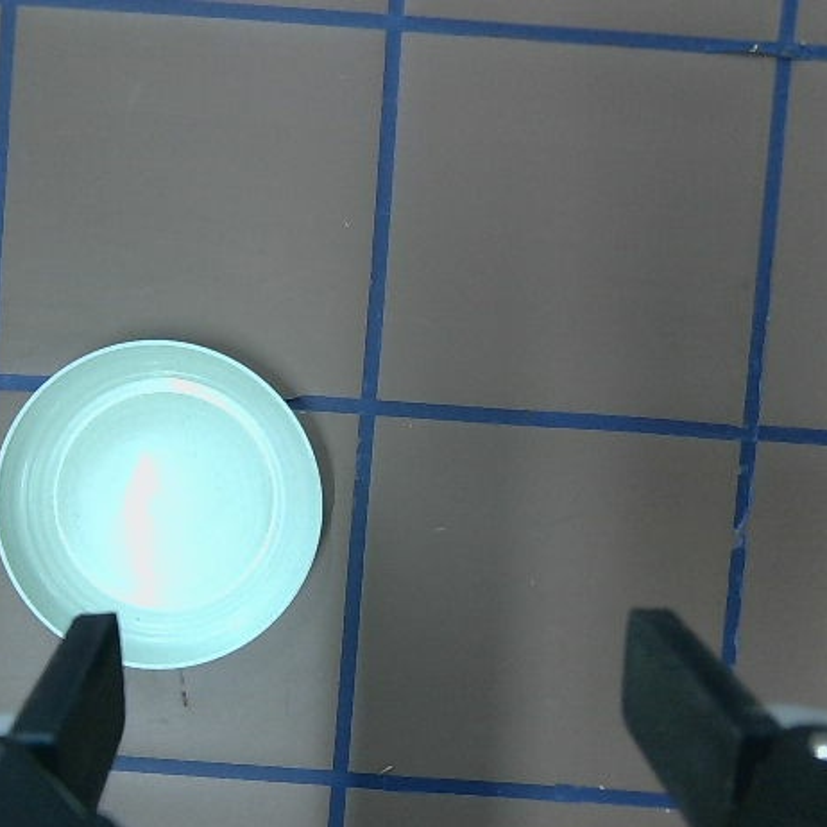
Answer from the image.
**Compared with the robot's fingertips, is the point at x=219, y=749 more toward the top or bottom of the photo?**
bottom

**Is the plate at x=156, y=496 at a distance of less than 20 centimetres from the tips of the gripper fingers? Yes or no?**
no

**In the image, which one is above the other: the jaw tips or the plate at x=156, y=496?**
the plate at x=156, y=496

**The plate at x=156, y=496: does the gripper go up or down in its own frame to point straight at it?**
down

